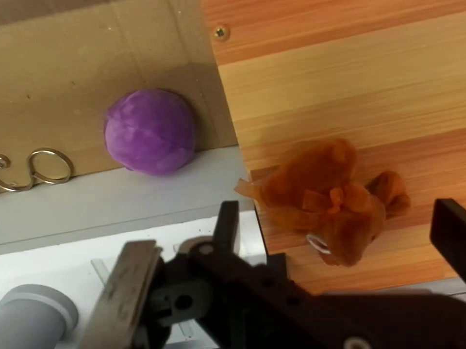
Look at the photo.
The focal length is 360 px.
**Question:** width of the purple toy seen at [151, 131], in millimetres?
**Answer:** 64 millimetres

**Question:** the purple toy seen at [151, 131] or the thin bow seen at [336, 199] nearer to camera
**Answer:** the thin bow

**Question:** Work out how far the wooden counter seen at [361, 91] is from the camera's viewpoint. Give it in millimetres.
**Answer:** 184 millimetres

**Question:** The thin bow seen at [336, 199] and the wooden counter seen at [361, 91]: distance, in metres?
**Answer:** 0.058 metres

